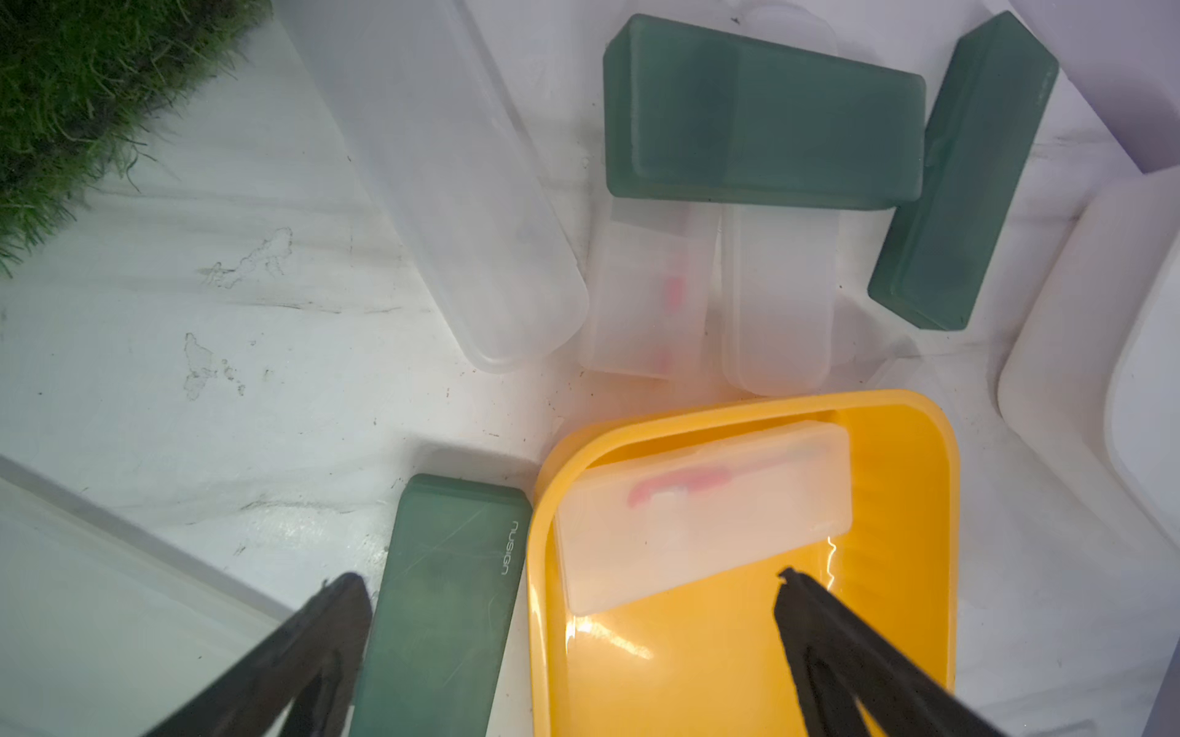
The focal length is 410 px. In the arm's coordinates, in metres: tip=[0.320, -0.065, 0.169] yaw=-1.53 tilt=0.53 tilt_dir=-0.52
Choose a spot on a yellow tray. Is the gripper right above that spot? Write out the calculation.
Yellow tray: at (673, 664)
Spot straight below the gripper: (505, 449)
Error right in the picture ≈ 0.108 m
Error up in the picture ≈ -0.143 m
Picture right, in the arm's axes = (cos(yaw), sin(yaw)) = (cos(-1.53), sin(-1.53)) = (0.041, -0.999)
Picture up, in the arm's axes = (-sin(yaw), cos(yaw)) = (0.999, 0.041)
Move = error right × picture right + error up × picture up = 0.108 × (0.041, -0.999) + (-0.143) × (0.999, 0.041) = (-0.138, -0.114) m
Goal = tip + move = (0.320, -0.065) + (-0.138, -0.114) = (0.182, -0.179) m
Distance to move = √((-0.138)² + (-0.114)²) = 0.179 m
Lined up (within 0.02 m)? 0.179 ≥ 0.02, so no
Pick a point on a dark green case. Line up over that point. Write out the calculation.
Dark green case: at (461, 523)
Spot straight below the gripper: (505, 449)
Error right in the picture ≈ -0.025 m
Error up in the picture ≈ -0.028 m
Picture right, in the arm's axes = (cos(yaw), sin(yaw)) = (cos(-1.53), sin(-1.53)) = (0.041, -0.999)
Picture up, in the arm's axes = (-sin(yaw), cos(yaw)) = (0.999, 0.041)
Move = error right × picture right + error up × picture up = -0.025 × (0.041, -0.999) + (-0.028) × (0.999, 0.041) = (-0.029, 0.024) m
Goal = tip + move = (0.320, -0.065) + (-0.029, 0.024) = (0.291, -0.041) m
Distance to move = √((-0.029)² + 0.024²) = 0.038 m
Lined up before moving (within 0.02 m)? 0.038 ≥ 0.02, so no
